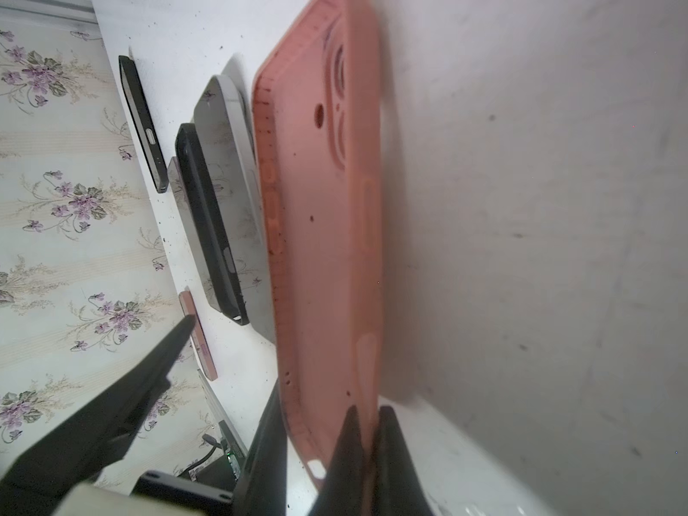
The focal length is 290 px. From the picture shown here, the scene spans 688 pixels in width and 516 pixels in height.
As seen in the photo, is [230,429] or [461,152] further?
[230,429]

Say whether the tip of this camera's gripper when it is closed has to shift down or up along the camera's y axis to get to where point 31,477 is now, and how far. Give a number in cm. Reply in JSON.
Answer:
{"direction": "down", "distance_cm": 2.6}

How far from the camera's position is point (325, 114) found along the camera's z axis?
0.096 metres

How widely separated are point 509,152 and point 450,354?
0.185ft

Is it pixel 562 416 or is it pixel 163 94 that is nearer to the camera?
pixel 562 416

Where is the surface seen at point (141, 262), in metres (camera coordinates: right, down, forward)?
(-0.449, 0.010, 0.690)

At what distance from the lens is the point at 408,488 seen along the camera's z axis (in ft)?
0.199

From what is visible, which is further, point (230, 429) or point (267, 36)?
point (230, 429)

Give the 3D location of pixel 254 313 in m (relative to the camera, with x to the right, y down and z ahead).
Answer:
(-0.061, 0.036, 0.208)

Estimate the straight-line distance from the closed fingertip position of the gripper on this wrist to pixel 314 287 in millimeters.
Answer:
50

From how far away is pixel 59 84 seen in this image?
593 mm

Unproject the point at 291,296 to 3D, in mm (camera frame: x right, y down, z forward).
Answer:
(-24, 17, 139)

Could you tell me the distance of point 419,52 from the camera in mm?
69

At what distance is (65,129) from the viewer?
1.979 ft

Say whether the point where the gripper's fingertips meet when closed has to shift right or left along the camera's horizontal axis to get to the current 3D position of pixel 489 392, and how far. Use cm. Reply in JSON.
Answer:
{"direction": "right", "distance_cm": 3.4}

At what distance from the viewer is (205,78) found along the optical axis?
7.65 inches

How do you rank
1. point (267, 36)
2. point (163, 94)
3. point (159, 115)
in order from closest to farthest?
point (267, 36) < point (163, 94) < point (159, 115)

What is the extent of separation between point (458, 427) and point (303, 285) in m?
0.077

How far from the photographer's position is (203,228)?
0.264 metres

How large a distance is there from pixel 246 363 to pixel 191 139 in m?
0.205

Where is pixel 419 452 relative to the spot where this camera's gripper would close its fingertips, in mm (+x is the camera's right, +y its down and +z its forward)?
(23, 21, 17)

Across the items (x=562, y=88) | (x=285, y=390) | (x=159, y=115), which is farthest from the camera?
(x=159, y=115)

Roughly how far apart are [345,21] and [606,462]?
0.112 m

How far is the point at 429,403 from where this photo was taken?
0.100 metres

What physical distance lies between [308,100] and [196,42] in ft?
0.467

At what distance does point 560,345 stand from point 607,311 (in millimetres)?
12

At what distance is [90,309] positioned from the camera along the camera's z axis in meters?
0.649
